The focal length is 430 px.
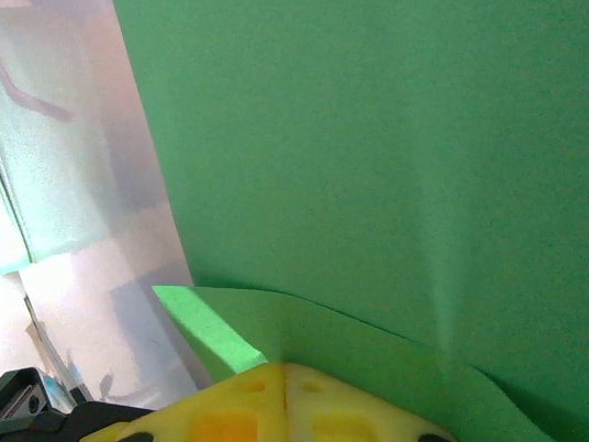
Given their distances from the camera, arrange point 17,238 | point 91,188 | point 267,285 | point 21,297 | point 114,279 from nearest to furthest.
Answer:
point 267,285 < point 91,188 < point 114,279 < point 17,238 < point 21,297

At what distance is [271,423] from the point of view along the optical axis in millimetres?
66

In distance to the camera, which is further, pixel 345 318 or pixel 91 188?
pixel 91 188

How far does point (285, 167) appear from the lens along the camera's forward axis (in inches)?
2.79

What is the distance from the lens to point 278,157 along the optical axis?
7.1 cm

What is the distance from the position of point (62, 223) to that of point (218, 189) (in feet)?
0.607

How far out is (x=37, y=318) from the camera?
58.0cm

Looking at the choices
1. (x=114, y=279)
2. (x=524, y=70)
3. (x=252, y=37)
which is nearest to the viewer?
(x=524, y=70)

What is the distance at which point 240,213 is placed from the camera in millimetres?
85

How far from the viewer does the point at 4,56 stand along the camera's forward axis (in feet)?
0.644

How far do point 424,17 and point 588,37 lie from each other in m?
0.015

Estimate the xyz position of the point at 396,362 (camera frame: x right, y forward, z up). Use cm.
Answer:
(1.6, 6.7, -2.2)

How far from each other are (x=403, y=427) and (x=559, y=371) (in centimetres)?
2.6

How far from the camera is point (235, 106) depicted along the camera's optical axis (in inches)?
2.93

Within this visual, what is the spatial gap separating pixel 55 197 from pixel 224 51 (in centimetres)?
19.0

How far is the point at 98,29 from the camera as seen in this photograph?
0.110 m

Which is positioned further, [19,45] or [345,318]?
[19,45]

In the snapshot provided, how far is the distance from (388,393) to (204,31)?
0.068m

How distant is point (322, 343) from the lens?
0.079 metres

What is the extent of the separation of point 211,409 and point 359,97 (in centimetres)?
5.4

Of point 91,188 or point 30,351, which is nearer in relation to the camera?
point 91,188

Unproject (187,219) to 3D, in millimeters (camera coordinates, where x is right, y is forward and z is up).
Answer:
(-26, 102, 0)

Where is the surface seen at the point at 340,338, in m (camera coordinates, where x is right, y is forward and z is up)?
(0.008, 0.075, -0.020)
